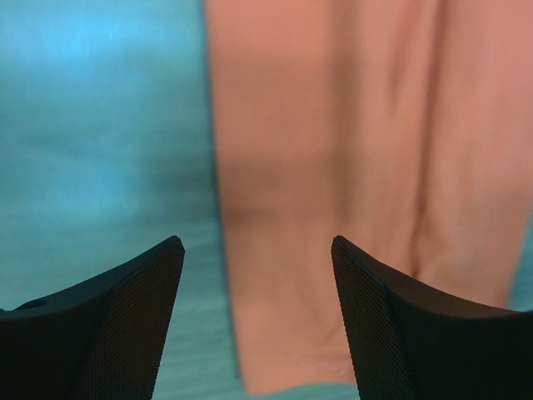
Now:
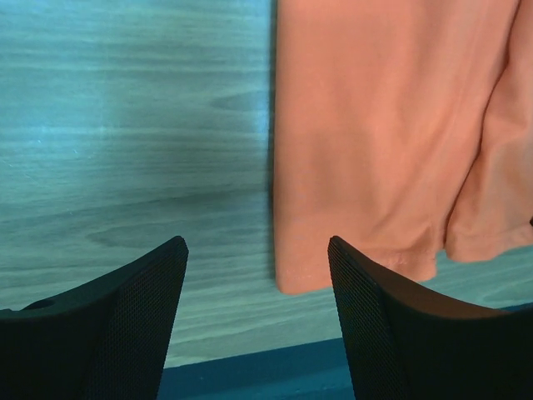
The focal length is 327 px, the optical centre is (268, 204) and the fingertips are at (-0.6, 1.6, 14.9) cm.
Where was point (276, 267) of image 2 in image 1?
[241, 366]
